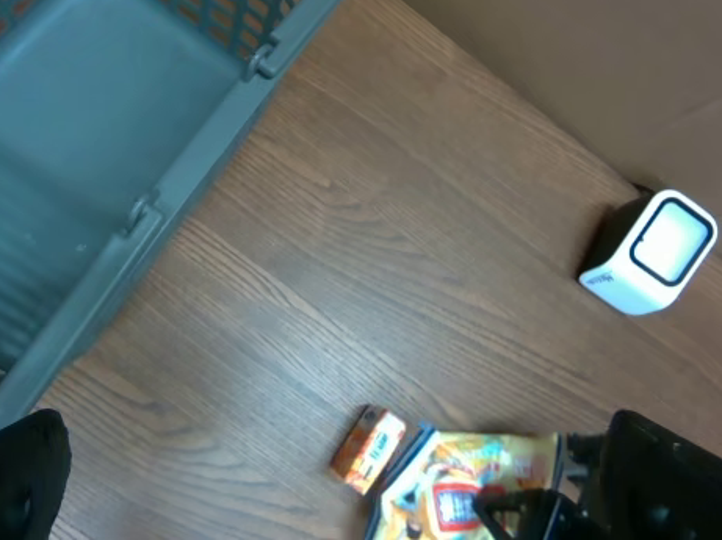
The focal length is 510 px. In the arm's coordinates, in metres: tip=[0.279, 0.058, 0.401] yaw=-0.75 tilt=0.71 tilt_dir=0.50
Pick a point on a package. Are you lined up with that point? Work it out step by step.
Package: pixel (371, 443)
Where the gripper would land if it went straight down: (209, 382)
Error right in the image ~ 0.150 m
Error up in the image ~ -0.054 m
Image right, in the arm's axes = (cos(yaw), sin(yaw)) = (cos(-0.75), sin(-0.75)) = (0.732, -0.682)
Image up, in the arm's axes = (-sin(yaw), cos(yaw)) = (0.682, 0.732)
Move = error right * image right + error up * image up = 0.150 * (0.732, -0.682) + (-0.054) * (0.682, 0.732) = (0.073, -0.142) m
New position = tip + move = (0.279, 0.058) + (0.073, -0.142) = (0.352, -0.084) m
Distance to move = sqrt(0.073**2 + (-0.142)**2) = 0.160 m
Lined up (within 0.02 m)? 0.160 >= 0.02, so no
